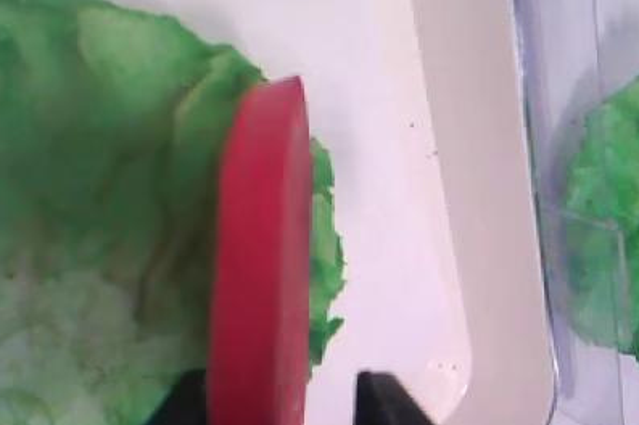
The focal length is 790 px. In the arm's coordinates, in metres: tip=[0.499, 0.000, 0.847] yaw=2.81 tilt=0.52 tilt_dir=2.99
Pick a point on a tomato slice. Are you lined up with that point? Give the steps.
Tomato slice: pixel (259, 354)
Going straight down, the gripper lands at: (177, 305)
Offset right in the image ~ -0.017 m (measured parallel to the ground, though from here the point appears right of the landing spot)
Offset up in the image ~ 0.022 m (measured parallel to the ground, though from here the point appears below the landing spot)
Image right, in the arm's axes = (cos(yaw), sin(yaw)) = (cos(2.81), sin(2.81)) = (-0.946, 0.326)
Image up, in the arm's axes = (-sin(yaw), cos(yaw)) = (-0.326, -0.946)
Move = offset right * image right + offset up * image up = -0.017 * (-0.946, 0.326) + 0.022 * (-0.326, -0.946) = (0.009, -0.026) m
New position = tip + move = (0.499, 0.000) + (0.009, -0.026) = (0.508, -0.026) m
Length of the move = sqrt(0.009**2 + (-0.026)**2) = 0.028 m
Lined up (within 0.02 m)? 0.028 >= 0.02, so no
